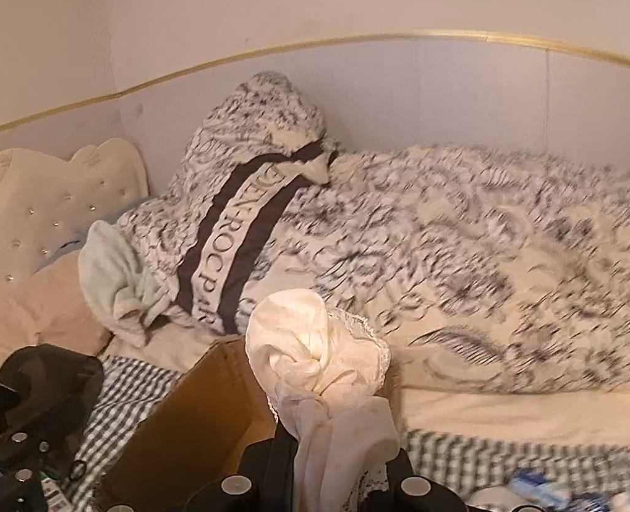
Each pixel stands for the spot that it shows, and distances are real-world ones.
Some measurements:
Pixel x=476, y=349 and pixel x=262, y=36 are 122.3 cm apart.
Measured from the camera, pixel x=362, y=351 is 10.8 cm away.
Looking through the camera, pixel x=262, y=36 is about 118.6 cm away.
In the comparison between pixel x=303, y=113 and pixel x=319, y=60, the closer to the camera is pixel x=303, y=113.
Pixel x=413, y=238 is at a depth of 56.4 cm.
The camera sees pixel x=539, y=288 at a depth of 48.9 cm.
